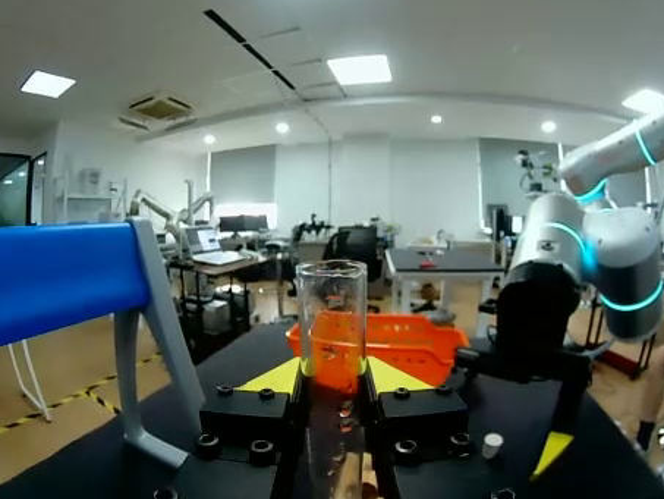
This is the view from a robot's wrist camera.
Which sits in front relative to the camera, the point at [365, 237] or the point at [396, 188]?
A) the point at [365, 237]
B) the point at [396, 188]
A

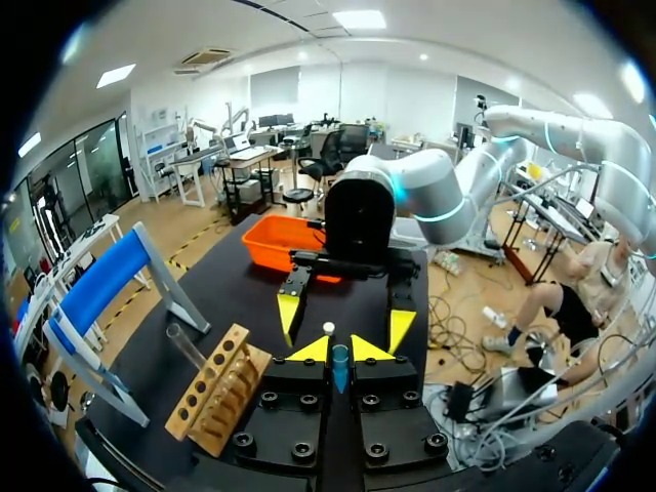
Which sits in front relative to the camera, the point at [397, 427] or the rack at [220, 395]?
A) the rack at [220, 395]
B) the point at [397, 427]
B

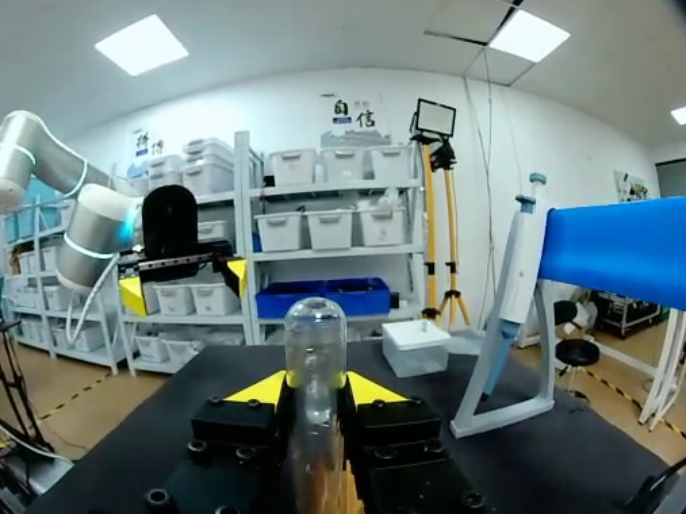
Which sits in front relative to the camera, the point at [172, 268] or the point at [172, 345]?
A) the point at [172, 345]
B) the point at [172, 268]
B

